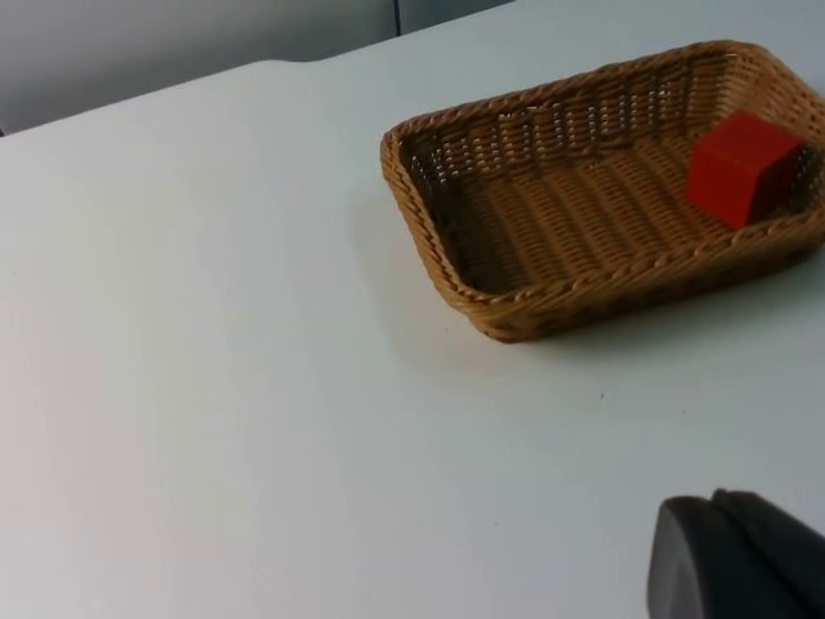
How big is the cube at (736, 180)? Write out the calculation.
True span ~ 7.3 cm
Endpoints: (719, 219), (765, 121)
Apparent span = sqrt((765 - 719)**2 + (219 - 121)**2) = 108 px
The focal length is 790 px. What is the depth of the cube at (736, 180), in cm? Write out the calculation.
Distance from the camera = focal length * true span / apparent span = 790 * 7.3 / 108 = 53.4 cm
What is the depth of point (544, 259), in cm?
54.8
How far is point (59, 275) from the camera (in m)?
0.586
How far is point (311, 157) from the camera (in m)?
0.657
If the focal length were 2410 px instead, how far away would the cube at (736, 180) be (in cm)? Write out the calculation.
Distance from the camera = focal length * true span / apparent span = 2410 * 7.3 / 108 = 162.9 cm
